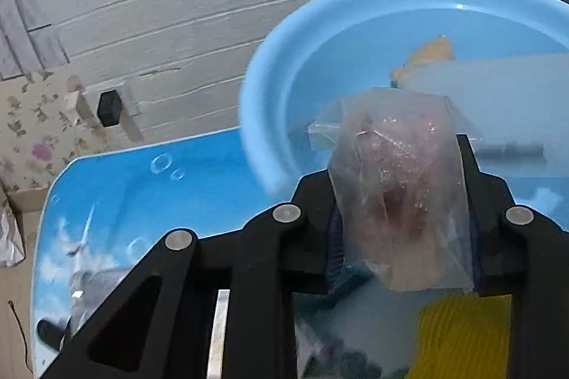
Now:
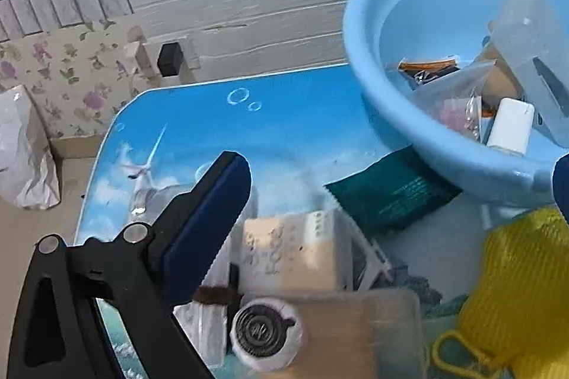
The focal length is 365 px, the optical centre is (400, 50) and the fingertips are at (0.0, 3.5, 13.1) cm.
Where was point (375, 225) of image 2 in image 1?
[304, 306]
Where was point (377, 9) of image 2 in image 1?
[284, 68]
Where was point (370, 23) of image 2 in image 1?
[273, 87]
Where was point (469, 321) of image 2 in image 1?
out of view
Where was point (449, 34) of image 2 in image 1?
[372, 80]
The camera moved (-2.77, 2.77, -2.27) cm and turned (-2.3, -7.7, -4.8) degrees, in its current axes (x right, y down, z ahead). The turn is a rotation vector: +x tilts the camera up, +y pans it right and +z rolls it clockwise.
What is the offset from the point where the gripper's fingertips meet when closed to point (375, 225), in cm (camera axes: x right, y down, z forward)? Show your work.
In image 1: (304, 306)
Lens distortion: too large to triangulate
Estimated depth: about 19.4 cm
Right of the camera: about -1.4 cm
Down from the camera: about 10.1 cm
From the fingertips = (right, down, depth) - fingertips = (-1.4, 10.1, 19.4) - (0.0, 3.5, 13.1) = (-1.4, 6.6, 6.3) cm
Between the fingers? no
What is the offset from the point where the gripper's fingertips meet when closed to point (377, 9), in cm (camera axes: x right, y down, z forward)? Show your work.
In image 1: (284, 68)
Lens distortion: too large to triangulate
Estimated depth: about 25.3 cm
Right of the camera = (x - centre x) * depth / focal length = (377 - 400) * 25.3 / 365 = -1.6 cm
Down from the camera = (y - centre y) * depth / focal length = (9 - 50) * 25.3 / 365 = -2.8 cm
From the fingertips = (right, down, depth) - fingertips = (-1.6, -2.8, 25.3) - (0.0, 3.5, 13.1) = (-1.6, -6.3, 12.2) cm
Between the fingers? no
